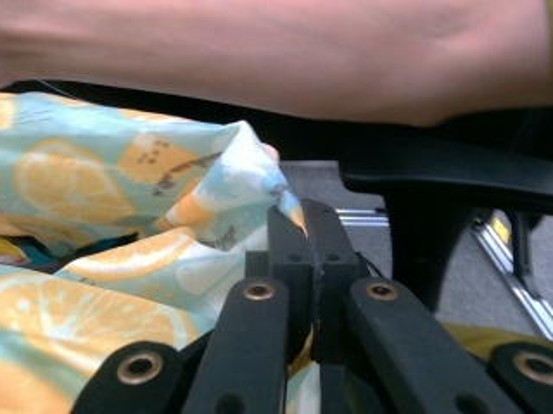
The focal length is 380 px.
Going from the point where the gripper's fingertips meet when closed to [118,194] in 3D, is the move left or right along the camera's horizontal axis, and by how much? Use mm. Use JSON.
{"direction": "left", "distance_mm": 79}

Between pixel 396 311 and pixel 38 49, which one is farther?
pixel 38 49

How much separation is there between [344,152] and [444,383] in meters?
0.356

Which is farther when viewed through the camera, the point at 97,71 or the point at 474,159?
the point at 474,159

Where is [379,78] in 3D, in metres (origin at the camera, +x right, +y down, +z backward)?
(0.064, -0.080, -0.234)

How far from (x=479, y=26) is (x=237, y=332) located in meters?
0.242

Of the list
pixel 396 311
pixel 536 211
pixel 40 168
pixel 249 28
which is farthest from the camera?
pixel 536 211

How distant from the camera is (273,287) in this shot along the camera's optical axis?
7.4 cm

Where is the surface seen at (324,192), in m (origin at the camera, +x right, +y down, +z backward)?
(0.196, -0.062, -1.573)

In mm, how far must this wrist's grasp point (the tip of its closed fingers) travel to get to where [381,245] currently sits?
1325

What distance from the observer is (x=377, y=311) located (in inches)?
2.69

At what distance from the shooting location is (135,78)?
21.8cm

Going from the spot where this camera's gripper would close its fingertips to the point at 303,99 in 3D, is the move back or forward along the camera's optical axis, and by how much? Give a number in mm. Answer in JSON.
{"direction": "forward", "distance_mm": 126}

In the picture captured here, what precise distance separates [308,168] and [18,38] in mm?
1529

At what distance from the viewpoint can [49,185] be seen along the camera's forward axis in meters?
0.168

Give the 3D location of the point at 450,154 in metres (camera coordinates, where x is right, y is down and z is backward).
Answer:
(0.178, -0.054, -0.391)

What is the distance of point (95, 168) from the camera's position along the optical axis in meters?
0.166

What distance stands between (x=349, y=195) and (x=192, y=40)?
4.625 feet

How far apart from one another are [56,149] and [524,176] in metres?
0.404

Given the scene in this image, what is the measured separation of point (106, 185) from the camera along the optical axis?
0.169 meters

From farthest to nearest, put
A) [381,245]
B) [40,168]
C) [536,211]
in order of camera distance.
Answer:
[381,245] → [536,211] → [40,168]

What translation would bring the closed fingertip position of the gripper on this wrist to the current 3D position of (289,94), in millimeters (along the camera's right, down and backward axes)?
(2, -77, -122)

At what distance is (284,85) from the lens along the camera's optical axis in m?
0.230

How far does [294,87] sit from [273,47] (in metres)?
0.027

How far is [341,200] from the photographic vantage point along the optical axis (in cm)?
154.3

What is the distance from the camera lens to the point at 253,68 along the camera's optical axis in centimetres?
22.1

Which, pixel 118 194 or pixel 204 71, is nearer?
pixel 118 194
